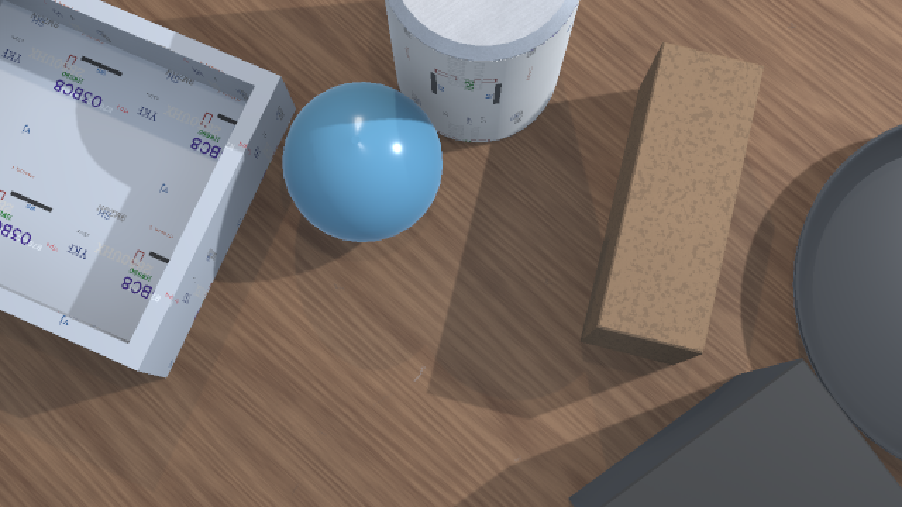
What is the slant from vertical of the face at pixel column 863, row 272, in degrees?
90°
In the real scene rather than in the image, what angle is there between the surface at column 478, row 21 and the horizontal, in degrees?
0°
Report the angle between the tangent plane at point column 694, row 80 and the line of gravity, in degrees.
90°
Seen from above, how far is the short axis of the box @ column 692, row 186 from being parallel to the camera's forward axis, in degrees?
76°
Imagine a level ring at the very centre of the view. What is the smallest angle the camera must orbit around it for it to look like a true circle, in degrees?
10°
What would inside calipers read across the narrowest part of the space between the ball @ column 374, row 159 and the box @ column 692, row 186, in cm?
7.5 cm
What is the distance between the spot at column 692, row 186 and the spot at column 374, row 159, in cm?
12.5 cm
